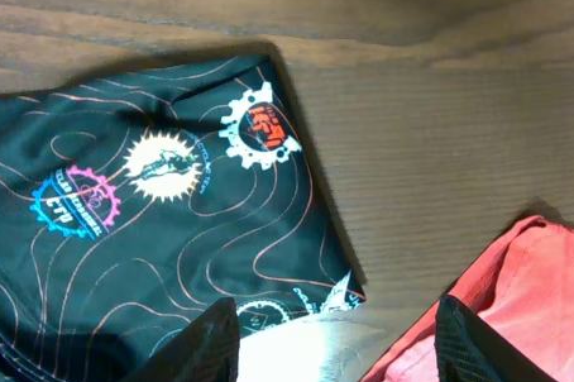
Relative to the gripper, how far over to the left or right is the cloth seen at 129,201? left: 4.9 inches
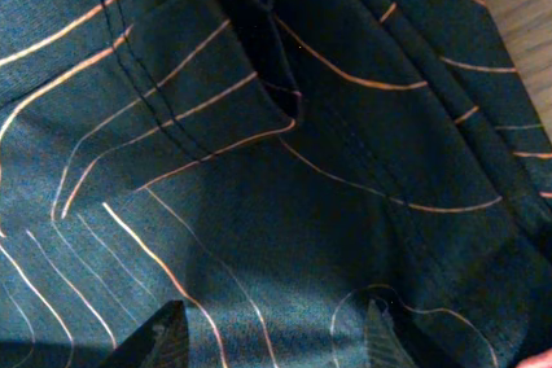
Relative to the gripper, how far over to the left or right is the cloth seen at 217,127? left: 0.5 inches
